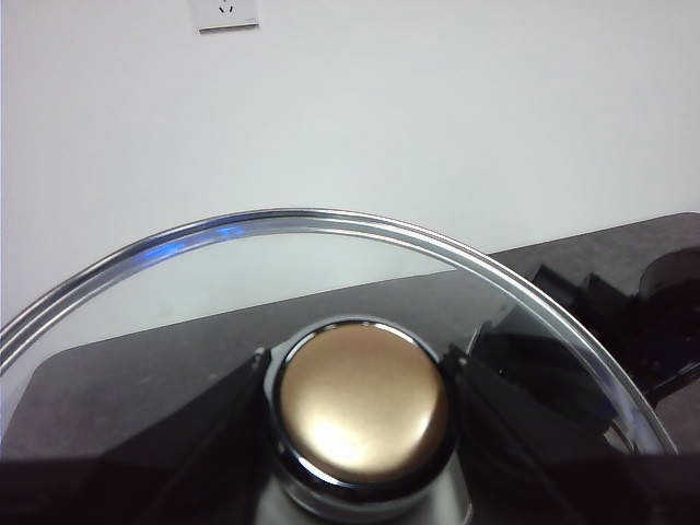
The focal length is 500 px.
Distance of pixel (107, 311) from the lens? around 0.834 m
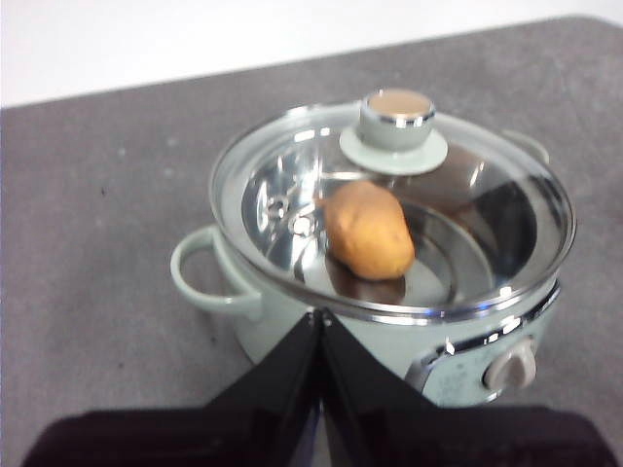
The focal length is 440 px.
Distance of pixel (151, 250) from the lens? around 0.445 m
